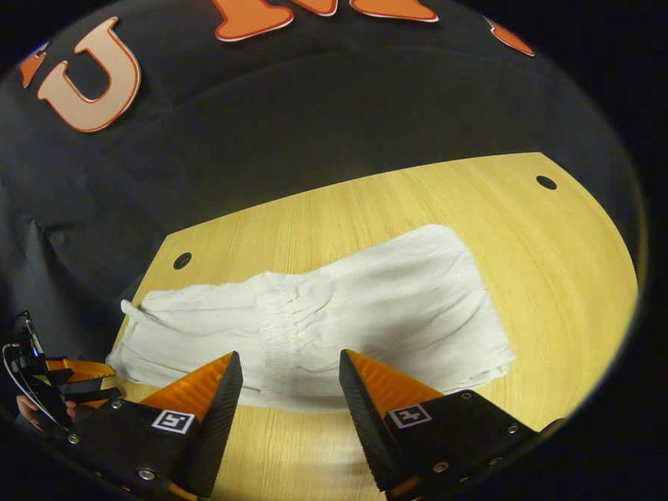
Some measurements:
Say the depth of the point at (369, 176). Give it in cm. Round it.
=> ~50 cm
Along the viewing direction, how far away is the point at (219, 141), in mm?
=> ~371 mm
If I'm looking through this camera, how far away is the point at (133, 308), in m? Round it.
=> ~0.33 m
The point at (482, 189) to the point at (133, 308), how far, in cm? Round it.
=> ~75 cm
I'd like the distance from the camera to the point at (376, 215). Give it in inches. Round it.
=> ~17 in
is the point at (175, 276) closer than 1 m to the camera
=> yes
